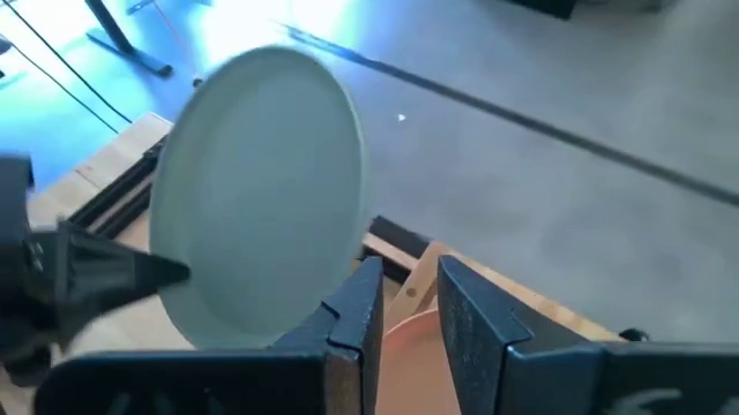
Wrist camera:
nearer the camera? the point at 465,295 or the point at 43,53
=> The point at 465,295.
The point at 642,248 is how far from the camera (meters)? No need to be exact.
=> About 1.5 m.
nearer the camera? the point at 64,329 or the point at 569,262
=> The point at 64,329.
How far off is the point at 517,242 from whoever took this picture (meters)? No need to be exact.
=> About 1.5 m.
How far off is the point at 569,262 from the point at 59,226 (meters)? No need to be exact.
=> About 1.6 m.
What's the spatial distance between the point at 43,53 and the point at 465,295 (meters)? No need to be exact.
=> About 3.4 m.
Distance of the point at 59,226 from camera < 0.29 m? Write 1 for yes and 0 for no.
=> 1
Measure how far the point at 517,242 and the point at 642,248 are from each other. I need it in meters. No need to be exact.
=> About 0.5 m.
